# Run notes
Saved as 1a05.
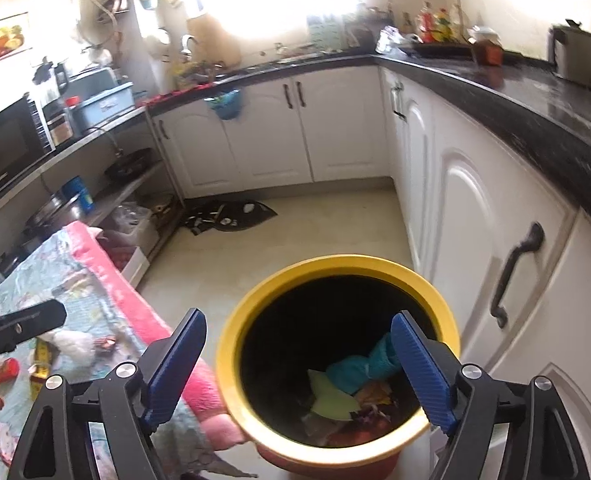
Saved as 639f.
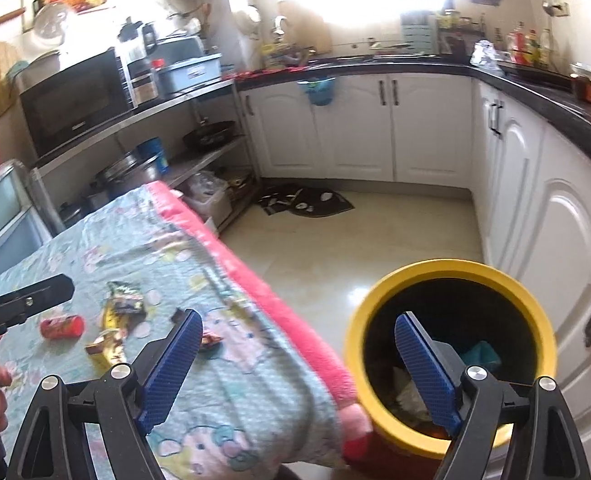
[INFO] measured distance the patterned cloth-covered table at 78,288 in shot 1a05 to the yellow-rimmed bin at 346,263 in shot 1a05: 18 in
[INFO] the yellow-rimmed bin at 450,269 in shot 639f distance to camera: 14 in
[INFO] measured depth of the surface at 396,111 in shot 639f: 47 in
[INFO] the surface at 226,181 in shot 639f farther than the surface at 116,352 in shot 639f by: 47 in
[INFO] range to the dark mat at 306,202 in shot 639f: 62 in
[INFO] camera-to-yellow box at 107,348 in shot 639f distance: 10 in
